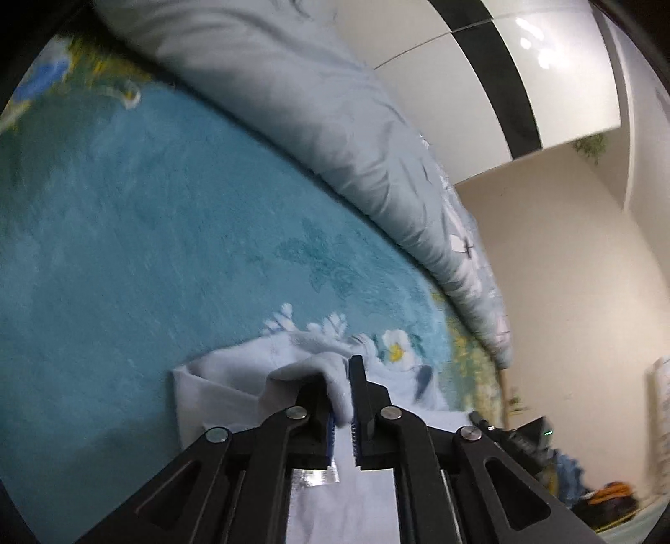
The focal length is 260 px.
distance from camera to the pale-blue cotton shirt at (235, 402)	0.126 metres
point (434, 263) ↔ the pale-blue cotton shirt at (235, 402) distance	0.360 metres
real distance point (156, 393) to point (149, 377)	0.009 metres
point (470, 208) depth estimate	2.713 metres
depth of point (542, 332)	1.699 metres
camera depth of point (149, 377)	0.094 metres
